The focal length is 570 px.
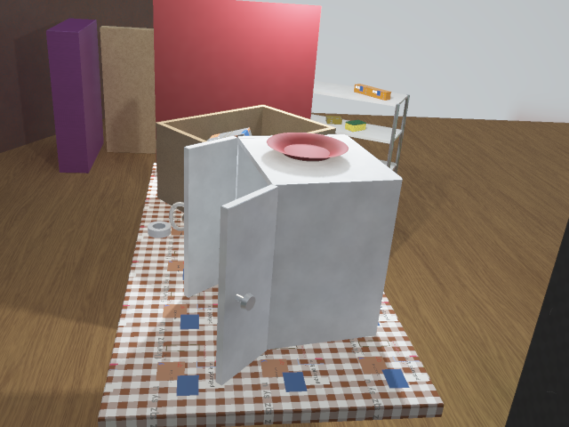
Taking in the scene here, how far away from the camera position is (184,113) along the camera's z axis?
6.821ft

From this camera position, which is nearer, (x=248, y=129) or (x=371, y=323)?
(x=371, y=323)

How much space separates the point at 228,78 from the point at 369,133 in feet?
3.474

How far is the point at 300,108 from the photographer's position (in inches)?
83.85

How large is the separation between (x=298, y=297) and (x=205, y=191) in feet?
0.909

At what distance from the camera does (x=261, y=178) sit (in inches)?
46.01

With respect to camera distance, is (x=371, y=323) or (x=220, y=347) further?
(x=371, y=323)

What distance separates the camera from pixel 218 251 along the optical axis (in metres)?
1.191

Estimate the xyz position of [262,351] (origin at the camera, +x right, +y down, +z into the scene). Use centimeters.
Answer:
(-3.9, 24.7, 102.2)

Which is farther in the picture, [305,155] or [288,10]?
[288,10]

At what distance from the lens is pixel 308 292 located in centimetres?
101.3

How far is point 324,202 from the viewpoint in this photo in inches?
37.23

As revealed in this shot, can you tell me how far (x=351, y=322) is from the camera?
1.072m

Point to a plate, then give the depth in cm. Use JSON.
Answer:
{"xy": [307, 146], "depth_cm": 109.0}

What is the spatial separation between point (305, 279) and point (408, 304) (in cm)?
198.6

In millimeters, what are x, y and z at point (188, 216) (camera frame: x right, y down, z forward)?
(-183, 6, 1095)

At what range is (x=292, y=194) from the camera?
3.025 feet

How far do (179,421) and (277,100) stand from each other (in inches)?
56.39
